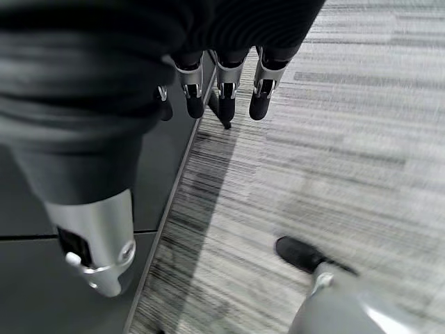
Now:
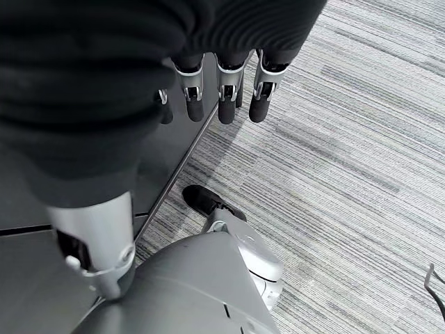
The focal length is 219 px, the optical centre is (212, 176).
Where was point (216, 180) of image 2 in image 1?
[224, 196]
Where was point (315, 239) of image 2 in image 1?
[332, 231]
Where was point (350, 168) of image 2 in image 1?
[347, 154]
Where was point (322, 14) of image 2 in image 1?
hidden
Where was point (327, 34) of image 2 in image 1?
hidden
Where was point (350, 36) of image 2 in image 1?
[312, 41]
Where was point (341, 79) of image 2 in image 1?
[314, 79]
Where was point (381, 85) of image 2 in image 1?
[354, 72]
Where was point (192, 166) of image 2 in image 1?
[200, 189]
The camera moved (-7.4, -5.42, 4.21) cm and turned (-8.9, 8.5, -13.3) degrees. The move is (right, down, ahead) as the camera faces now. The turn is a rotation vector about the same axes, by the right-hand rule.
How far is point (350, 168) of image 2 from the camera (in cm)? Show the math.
Match in image 1: (347, 154)
Lens distortion: small
Corrected for the turn = (347, 154) rotated by (8.9, -8.5, 13.3) degrees = (313, 149)
Parallax in x = 313 - 350 = -37 px
Pixels from centre = 313 - 212 = 101 px
Depth = (focal length * move right - pixels from centre * move ahead) / parallax = (219 * (-7.4) - 101 * 4.21) / (-37) = (-1620.6 - 425.21) / (-37) = -2045.81 / (-37) = 55.3 cm
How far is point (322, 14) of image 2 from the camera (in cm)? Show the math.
Match in image 1: hidden, so can't triangulate
Estimated depth ≈ 61.5 cm
